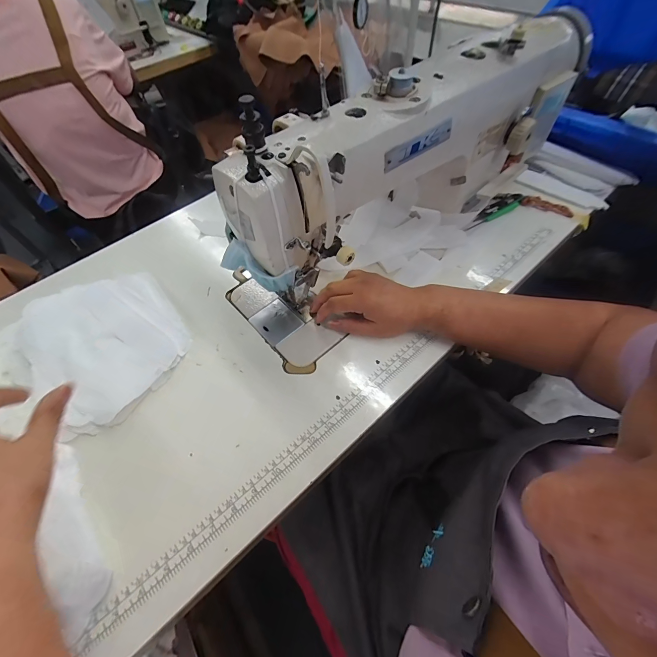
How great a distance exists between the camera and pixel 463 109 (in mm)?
395

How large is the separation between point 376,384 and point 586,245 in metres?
0.827

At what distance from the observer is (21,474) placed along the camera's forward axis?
0.199 meters

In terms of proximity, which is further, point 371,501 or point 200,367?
point 371,501

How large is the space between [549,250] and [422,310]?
261 mm

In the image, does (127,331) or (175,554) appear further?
(127,331)

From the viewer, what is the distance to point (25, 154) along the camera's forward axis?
0.790 metres

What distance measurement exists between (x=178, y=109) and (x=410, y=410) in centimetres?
156.7

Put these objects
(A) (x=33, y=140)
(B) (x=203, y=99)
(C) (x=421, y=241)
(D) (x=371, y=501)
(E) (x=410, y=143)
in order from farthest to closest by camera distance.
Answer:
(B) (x=203, y=99) → (A) (x=33, y=140) → (C) (x=421, y=241) → (D) (x=371, y=501) → (E) (x=410, y=143)

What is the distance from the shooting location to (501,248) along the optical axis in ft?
1.658

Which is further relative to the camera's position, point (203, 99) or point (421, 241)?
point (203, 99)

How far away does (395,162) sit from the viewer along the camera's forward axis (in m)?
0.338

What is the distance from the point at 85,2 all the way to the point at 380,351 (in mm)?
1457

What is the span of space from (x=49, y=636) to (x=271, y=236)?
30.1cm

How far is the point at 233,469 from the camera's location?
0.350 m

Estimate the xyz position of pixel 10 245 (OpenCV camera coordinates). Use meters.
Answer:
(-1.367, -0.356, 1.339)

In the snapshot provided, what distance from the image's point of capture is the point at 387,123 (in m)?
0.312

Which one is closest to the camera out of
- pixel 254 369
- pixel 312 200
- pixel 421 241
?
pixel 312 200

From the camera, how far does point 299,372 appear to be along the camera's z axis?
0.412 m

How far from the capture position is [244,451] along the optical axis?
1.181ft

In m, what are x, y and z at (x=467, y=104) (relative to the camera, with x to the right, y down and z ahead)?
(0.167, -0.268, 0.389)

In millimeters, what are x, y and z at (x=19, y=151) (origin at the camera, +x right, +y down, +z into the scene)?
(-773, -443, 779)

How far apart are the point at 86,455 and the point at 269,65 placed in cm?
112.3
